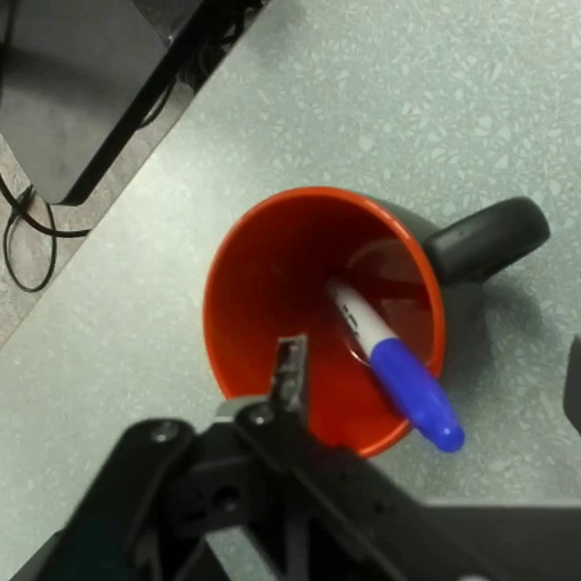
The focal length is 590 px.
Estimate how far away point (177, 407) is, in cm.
33.4
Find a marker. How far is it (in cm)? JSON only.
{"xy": [394, 369], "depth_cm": 16.4}
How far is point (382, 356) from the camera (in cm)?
17.3
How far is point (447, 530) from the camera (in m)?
0.081
